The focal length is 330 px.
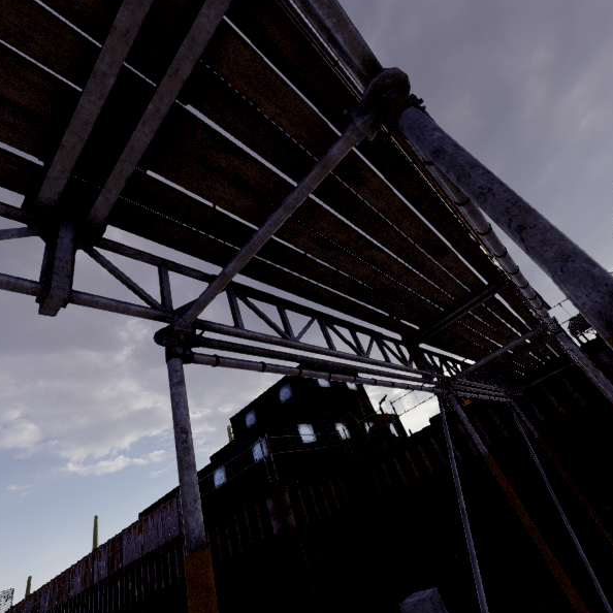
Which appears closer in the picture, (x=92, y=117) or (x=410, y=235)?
(x=92, y=117)

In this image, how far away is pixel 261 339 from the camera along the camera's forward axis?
222 centimetres

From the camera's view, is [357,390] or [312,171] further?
[357,390]

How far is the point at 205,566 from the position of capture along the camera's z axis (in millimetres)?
1207

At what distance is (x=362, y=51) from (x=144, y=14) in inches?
31.1

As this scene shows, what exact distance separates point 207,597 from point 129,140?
5.98ft

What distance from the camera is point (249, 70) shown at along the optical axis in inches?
56.1

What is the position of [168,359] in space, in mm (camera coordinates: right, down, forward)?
(-701, 270, 1685)

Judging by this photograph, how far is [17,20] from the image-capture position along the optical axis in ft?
3.66

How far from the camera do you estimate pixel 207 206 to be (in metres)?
1.93

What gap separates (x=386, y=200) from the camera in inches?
90.5

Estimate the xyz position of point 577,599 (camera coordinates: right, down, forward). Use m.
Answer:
(2.69, 2.90, 3.30)

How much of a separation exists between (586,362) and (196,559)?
14.0 ft

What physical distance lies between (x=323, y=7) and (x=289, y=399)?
1614cm

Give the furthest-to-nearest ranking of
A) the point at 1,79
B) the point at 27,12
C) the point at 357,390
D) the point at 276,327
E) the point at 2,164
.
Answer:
1. the point at 357,390
2. the point at 276,327
3. the point at 2,164
4. the point at 1,79
5. the point at 27,12

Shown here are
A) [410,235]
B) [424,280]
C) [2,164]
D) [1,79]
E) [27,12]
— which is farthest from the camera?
[424,280]

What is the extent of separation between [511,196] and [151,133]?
145 cm

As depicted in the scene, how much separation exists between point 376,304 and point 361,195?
1490 mm

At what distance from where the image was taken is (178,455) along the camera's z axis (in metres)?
1.43

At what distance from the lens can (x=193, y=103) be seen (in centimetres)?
149

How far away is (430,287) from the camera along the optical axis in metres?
3.53

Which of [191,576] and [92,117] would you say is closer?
[191,576]

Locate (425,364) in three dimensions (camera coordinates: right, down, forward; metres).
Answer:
(1.55, 0.75, 4.29)
